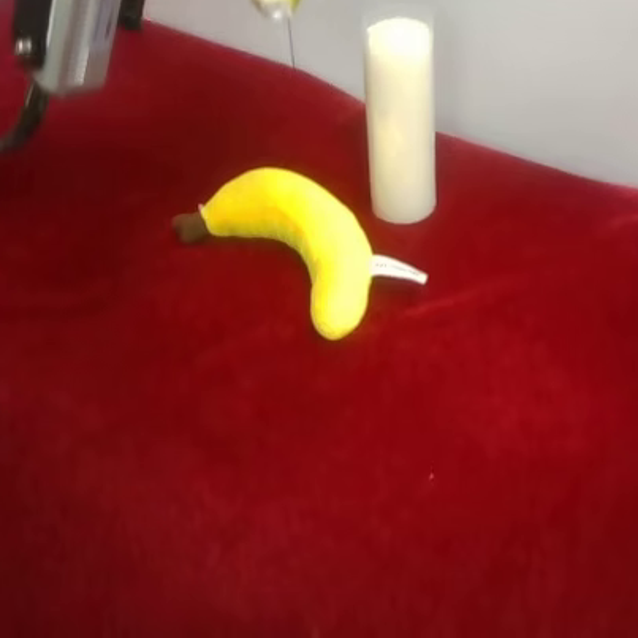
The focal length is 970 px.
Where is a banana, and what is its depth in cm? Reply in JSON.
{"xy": [269, 203], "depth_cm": 68.3}
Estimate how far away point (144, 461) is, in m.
0.558
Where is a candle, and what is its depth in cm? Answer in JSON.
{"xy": [401, 43], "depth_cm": 62.9}
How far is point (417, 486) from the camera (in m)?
0.537
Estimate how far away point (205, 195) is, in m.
0.742
